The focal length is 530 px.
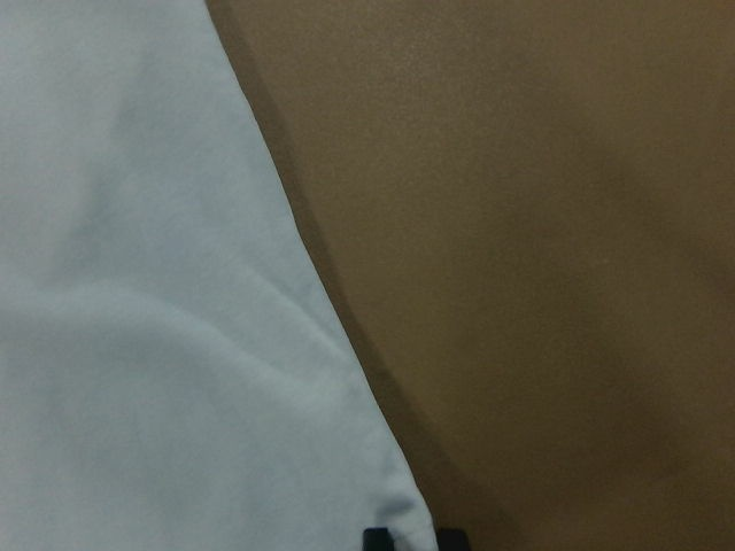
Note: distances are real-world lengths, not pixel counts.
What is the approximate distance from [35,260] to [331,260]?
0.110 m

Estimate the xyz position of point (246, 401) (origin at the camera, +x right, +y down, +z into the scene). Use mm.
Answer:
(-40, 41, 172)

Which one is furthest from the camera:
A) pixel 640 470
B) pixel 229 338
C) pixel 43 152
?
pixel 43 152

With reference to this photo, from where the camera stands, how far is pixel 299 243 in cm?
17.8

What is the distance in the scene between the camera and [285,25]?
0.195 metres

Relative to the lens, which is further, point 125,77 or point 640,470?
point 125,77

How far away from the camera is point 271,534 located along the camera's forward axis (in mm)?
163

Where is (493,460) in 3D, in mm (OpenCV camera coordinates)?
(37, 55, 157)

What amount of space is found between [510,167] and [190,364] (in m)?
0.124

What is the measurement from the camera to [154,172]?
0.192m

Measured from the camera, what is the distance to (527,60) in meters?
0.177

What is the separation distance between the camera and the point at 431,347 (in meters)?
0.166

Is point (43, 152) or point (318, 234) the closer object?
point (318, 234)

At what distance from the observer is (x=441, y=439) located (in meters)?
0.161

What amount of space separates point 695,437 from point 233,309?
0.473ft

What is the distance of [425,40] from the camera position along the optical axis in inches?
7.25

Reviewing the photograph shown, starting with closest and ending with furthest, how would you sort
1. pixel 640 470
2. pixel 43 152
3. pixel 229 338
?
pixel 640 470 < pixel 229 338 < pixel 43 152

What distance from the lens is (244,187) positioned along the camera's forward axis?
0.185 meters

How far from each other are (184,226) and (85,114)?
0.063 m

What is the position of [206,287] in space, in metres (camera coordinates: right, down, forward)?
(-0.055, 0.005, 0.180)

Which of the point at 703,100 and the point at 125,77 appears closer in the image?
the point at 703,100

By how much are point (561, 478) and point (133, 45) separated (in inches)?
8.38
